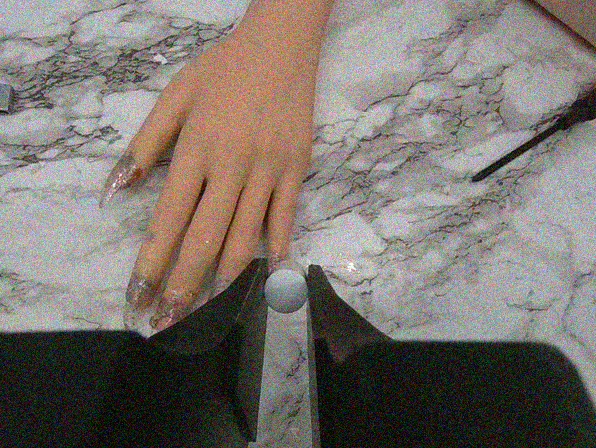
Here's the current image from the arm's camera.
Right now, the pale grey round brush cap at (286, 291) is 2.4 centimeters from the gripper tips.
